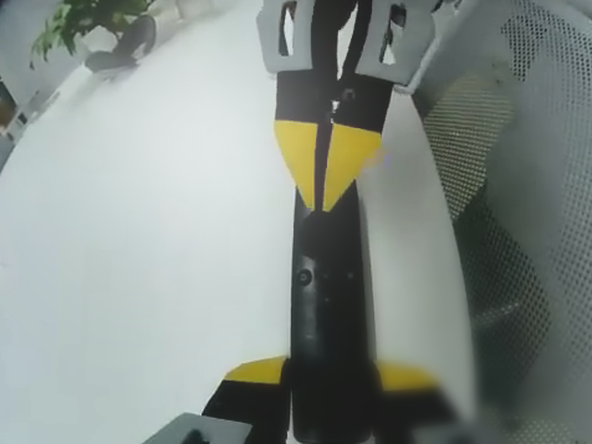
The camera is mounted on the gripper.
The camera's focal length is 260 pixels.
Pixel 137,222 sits 188 millimeters from the camera.
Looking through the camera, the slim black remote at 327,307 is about 119 millimeters away.
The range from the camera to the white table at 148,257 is 170 millimeters.
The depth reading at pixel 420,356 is 115 millimeters.
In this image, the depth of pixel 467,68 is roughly 177 millimeters.
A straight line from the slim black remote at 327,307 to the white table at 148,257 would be 134 millimeters long.
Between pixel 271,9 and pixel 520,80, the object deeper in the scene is pixel 520,80.
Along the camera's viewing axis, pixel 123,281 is 164 millimeters out.
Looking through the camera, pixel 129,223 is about 189 millimeters away.
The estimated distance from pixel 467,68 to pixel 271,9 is 198 millimeters.
